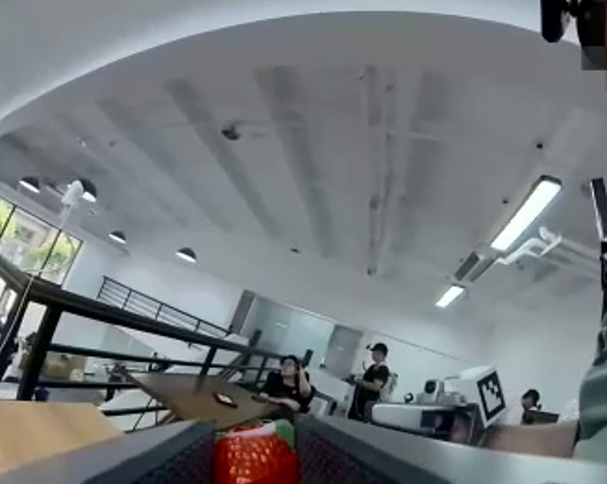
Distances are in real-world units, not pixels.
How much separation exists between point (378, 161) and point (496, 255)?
5.725 ft

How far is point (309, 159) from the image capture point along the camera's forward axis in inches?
156.31

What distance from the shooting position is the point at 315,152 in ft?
12.39

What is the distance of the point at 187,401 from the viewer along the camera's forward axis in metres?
1.13

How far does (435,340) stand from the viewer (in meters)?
5.69

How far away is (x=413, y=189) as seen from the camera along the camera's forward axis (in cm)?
358.3

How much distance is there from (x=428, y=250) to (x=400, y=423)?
483.8 centimetres

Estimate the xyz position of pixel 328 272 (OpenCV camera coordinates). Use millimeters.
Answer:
(615, 733, 6800)

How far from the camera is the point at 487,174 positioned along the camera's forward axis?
284.3 centimetres

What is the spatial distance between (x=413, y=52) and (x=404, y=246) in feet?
14.20

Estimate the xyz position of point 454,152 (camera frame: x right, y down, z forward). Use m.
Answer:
(1.581, -0.951, 2.821)

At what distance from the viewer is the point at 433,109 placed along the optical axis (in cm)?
249.4

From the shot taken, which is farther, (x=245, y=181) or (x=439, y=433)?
(x=245, y=181)

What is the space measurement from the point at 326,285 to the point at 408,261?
2.12 metres

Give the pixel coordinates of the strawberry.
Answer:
[258, 471]

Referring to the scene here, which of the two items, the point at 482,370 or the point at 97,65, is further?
the point at 97,65

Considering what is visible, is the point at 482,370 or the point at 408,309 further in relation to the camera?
the point at 408,309

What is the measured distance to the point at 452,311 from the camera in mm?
5904
